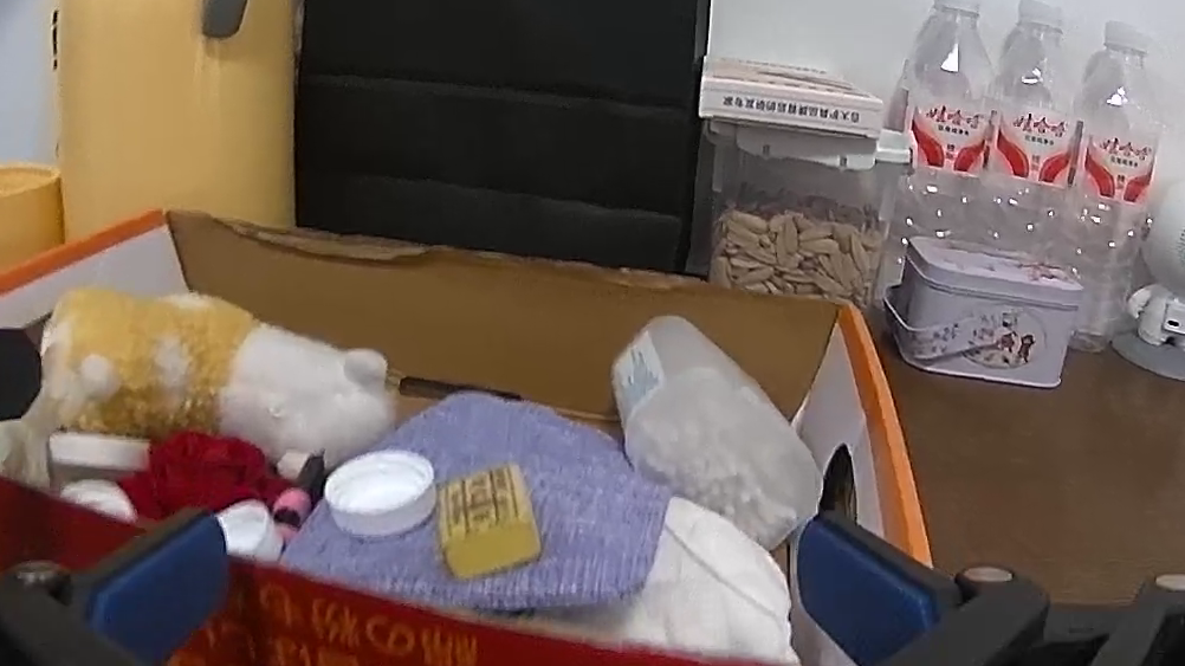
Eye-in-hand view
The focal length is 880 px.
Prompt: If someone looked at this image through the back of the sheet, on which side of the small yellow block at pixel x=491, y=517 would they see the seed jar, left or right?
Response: Left.

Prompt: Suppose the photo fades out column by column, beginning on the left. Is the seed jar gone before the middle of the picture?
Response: No.

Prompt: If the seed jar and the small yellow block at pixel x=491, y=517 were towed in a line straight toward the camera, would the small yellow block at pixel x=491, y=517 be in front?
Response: Yes.

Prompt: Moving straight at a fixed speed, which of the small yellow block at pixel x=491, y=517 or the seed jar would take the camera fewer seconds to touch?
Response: The small yellow block.

